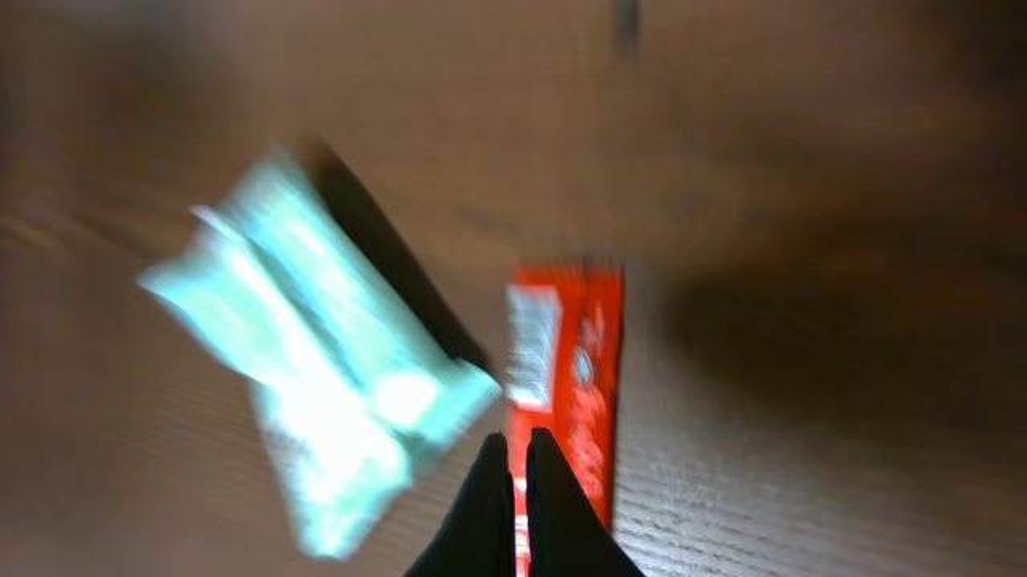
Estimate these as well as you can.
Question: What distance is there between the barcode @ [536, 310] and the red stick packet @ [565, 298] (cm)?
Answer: 1.0cm

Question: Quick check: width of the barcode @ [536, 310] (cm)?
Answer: 1.5cm

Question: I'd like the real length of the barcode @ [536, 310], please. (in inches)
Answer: 1.5in

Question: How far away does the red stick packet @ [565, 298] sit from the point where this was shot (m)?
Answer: 0.165m

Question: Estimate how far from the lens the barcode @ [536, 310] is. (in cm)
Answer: 16.9cm

